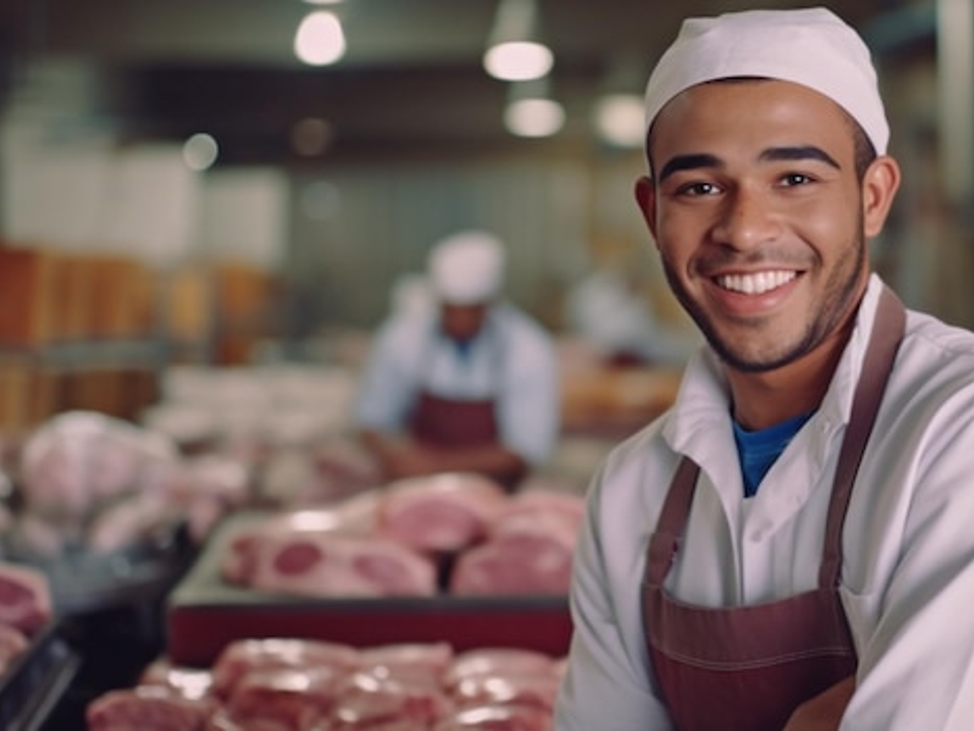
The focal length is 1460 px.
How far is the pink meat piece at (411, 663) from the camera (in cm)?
306.1
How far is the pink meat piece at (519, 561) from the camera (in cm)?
348.6
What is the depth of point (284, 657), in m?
3.002
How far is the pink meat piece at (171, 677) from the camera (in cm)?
300.0
